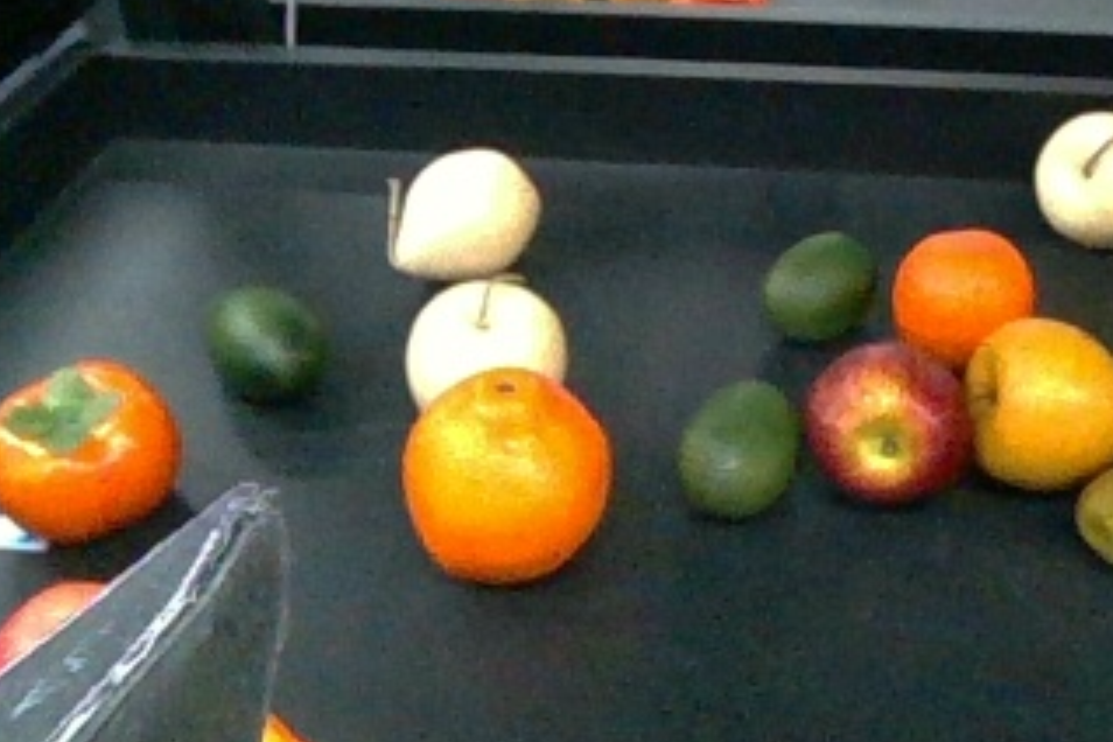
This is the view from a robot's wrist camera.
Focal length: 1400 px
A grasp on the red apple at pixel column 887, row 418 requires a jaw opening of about 3.2 in.
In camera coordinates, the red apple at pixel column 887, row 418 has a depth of 27.7 in.
